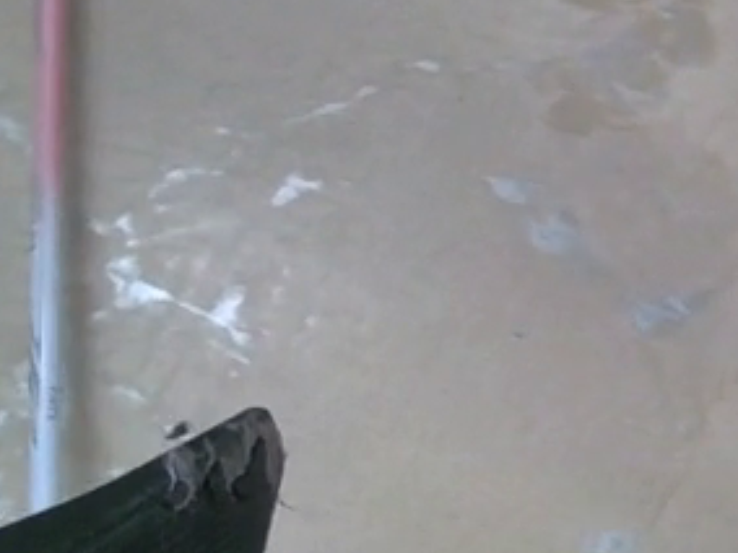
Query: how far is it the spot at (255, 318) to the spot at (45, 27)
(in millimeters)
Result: 98 mm
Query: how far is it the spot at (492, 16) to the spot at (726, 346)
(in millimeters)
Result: 118 mm
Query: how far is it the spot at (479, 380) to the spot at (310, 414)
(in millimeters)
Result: 46 mm
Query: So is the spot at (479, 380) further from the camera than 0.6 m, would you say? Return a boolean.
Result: false
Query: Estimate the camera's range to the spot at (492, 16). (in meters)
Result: 0.326 m
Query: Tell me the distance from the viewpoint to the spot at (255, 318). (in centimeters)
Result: 31.9 cm
